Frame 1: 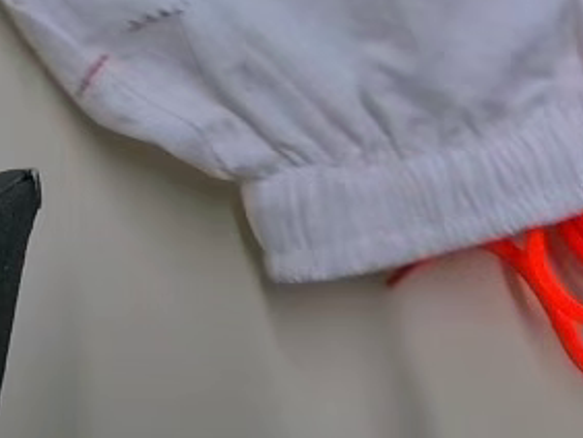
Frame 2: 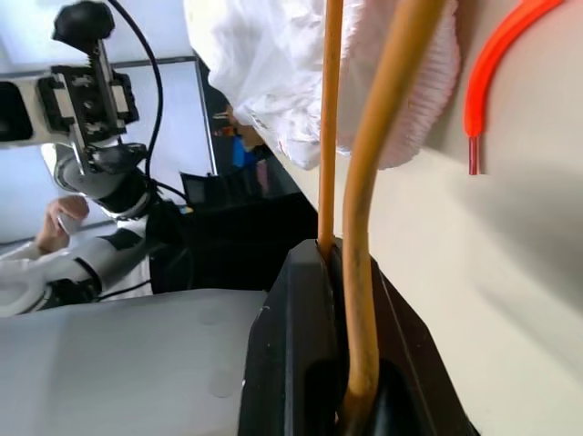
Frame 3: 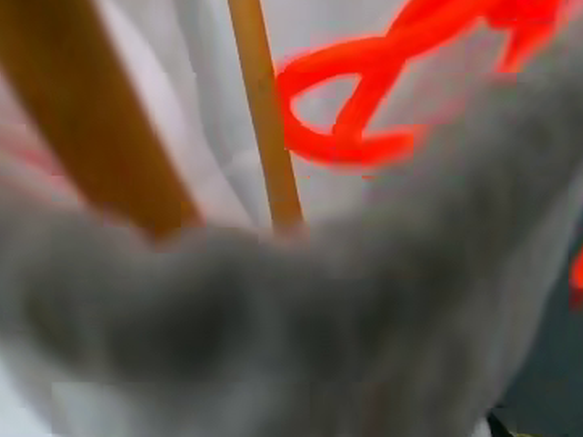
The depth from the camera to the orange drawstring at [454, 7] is 184 mm.
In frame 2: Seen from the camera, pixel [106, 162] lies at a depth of 247 mm.
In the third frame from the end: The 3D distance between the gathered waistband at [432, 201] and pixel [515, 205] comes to 22 mm.
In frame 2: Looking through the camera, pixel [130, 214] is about 452 mm away.
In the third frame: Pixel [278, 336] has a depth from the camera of 75 mm.
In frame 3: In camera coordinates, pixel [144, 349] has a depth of 74 mm.
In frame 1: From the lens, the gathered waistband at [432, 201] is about 208 mm away.
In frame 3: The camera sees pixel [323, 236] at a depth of 83 mm.
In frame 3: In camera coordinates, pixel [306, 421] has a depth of 73 mm.
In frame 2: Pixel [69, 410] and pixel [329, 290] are 255 mm apart.
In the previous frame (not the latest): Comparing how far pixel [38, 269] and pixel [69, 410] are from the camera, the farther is pixel [38, 269].
